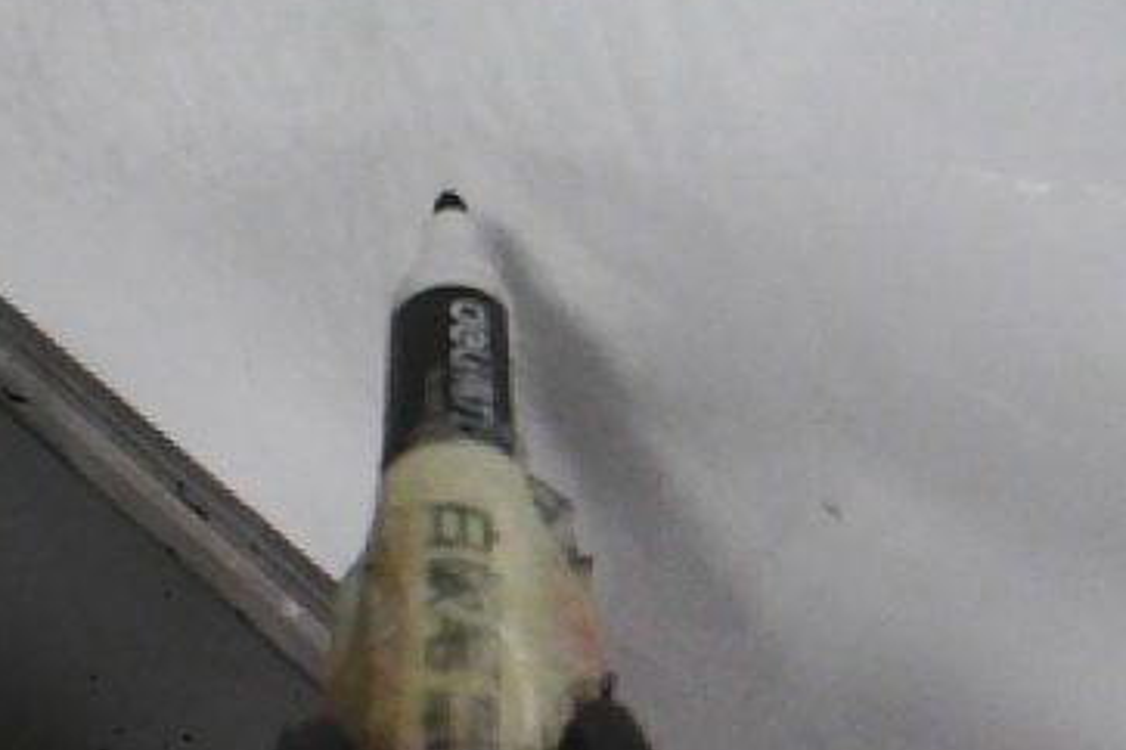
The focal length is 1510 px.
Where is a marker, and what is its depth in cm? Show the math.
Position in the image: (466, 646)
Edge pixels: (330, 694), (587, 694)
Apparent size = 587 - 330 = 257 px
Physical size ≈ 2.1 cm
Depth = focal length · physical size / apparent size = 1510 · 2.1 / 257 = 12.3 cm
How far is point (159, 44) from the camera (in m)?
0.245
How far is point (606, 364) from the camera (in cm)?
21.0
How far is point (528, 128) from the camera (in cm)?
20.5
